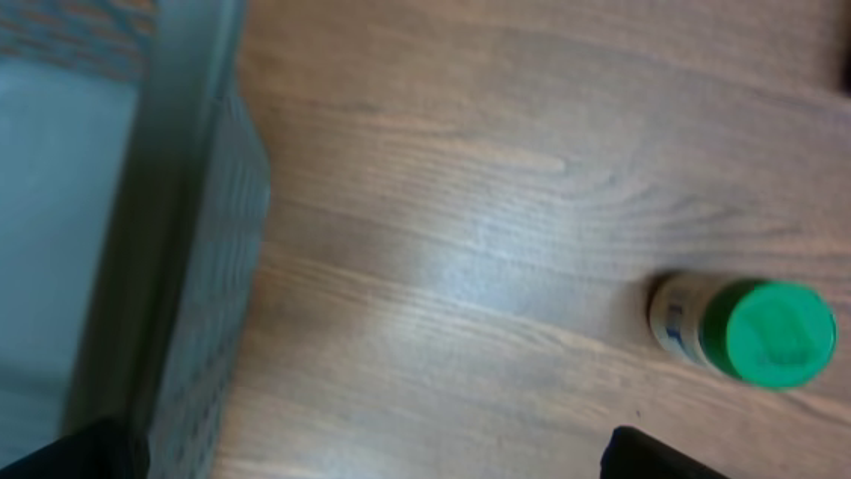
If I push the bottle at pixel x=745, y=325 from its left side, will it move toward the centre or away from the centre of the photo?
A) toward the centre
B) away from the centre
B

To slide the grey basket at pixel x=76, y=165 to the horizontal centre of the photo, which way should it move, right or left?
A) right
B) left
A

